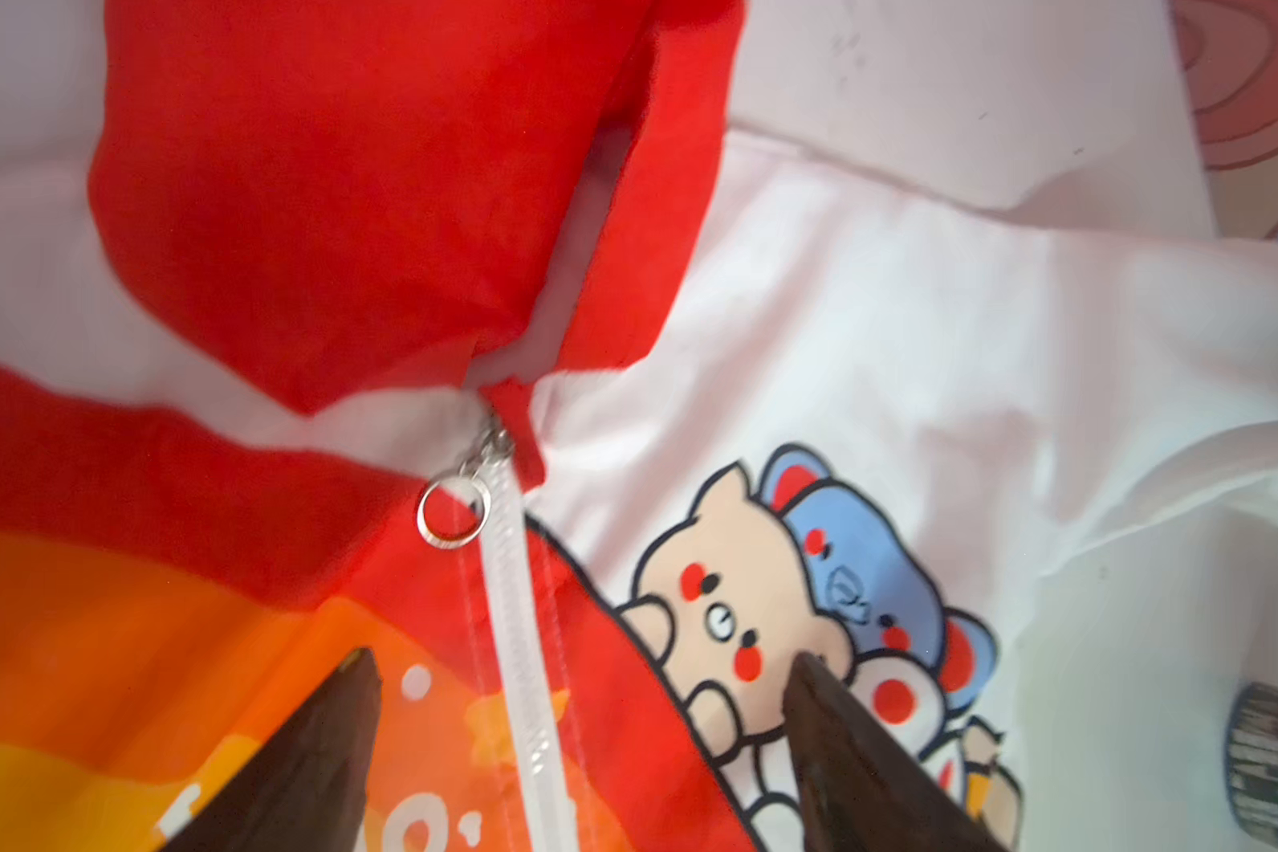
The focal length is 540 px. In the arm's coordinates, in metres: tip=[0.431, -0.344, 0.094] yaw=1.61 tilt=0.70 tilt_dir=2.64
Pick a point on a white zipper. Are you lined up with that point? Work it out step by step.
White zipper: at (487, 466)
Spot straight below the gripper: (475, 586)
Error right in the image: about 0.003 m
Error up in the image: about 0.033 m
Image right, in the arm's axes = (cos(yaw), sin(yaw)) = (cos(1.61), sin(1.61)) = (-0.039, 0.999)
Image up, in the arm's axes = (-sin(yaw), cos(yaw)) = (-0.999, -0.039)
Move = error right * image right + error up * image up = 0.003 * (-0.039, 0.999) + 0.033 * (-0.999, -0.039) = (-0.033, 0.002) m
Goal = tip + move = (0.431, -0.344) + (-0.033, 0.002) = (0.398, -0.342) m
Length of the move = sqrt((-0.033)^2 + 0.002^2) = 0.033 m
Lined up (within 0.02 m)? 0.033 >= 0.02, so no
